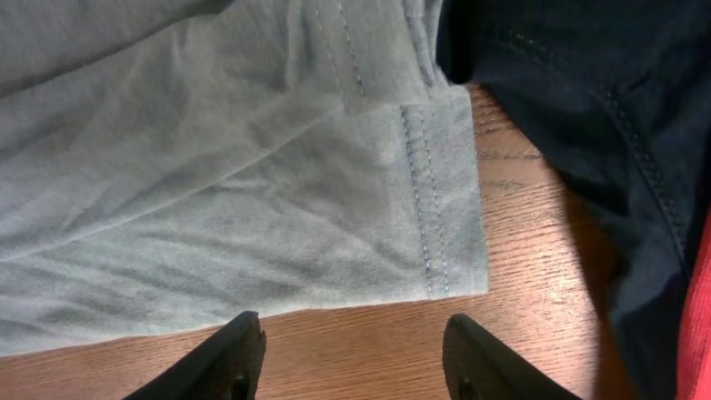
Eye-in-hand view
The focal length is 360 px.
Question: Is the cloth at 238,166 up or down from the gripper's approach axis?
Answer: Up.

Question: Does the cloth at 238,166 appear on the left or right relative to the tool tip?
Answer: Left.

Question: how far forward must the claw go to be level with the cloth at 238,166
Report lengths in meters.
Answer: 0.053 m.

